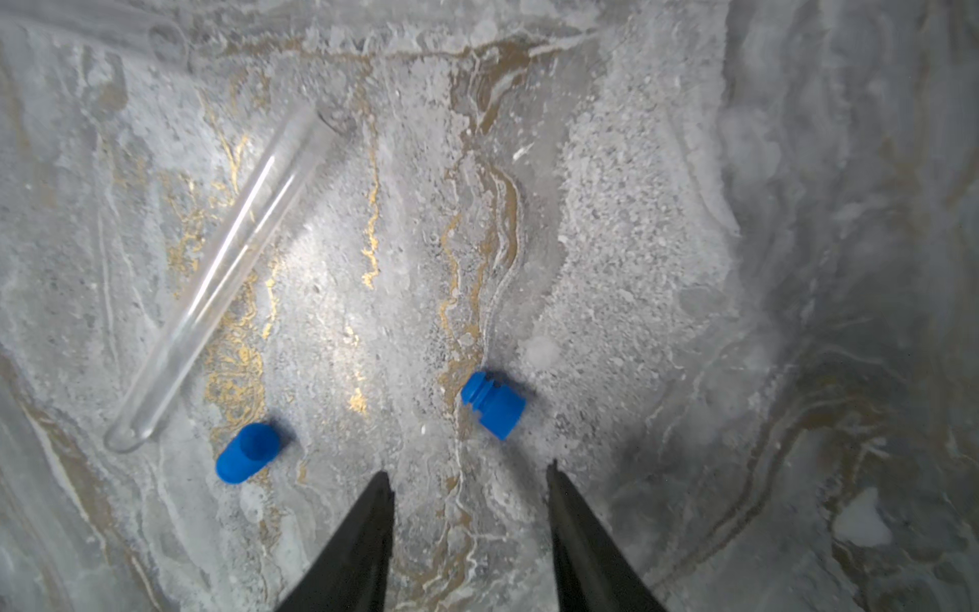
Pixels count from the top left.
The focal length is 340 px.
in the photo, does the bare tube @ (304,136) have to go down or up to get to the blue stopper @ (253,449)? Down
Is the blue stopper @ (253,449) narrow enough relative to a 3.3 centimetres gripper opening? Yes
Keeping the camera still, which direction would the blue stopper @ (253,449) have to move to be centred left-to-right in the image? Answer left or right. Right
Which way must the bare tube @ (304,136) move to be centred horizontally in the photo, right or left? Right
